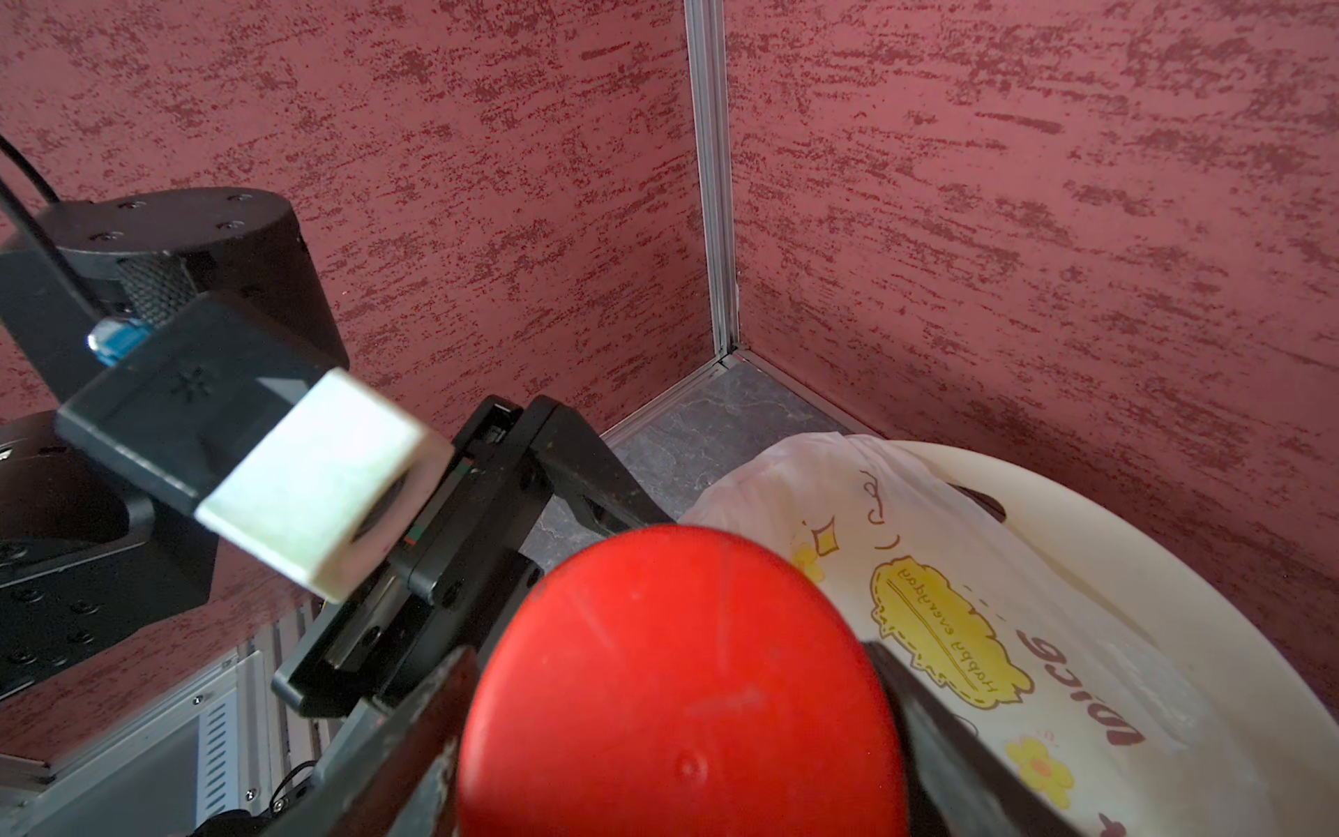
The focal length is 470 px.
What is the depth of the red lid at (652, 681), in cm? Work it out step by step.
Real size ≈ 5.8 cm
Edges: (481, 681), (876, 681)
Apparent size = 876 − 481 = 395 px
Depth = focal length × real size / apparent size = 470 × 5.8 / 395 = 6.9 cm
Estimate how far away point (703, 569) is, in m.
0.072
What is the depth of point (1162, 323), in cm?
35.6
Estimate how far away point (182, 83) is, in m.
0.348
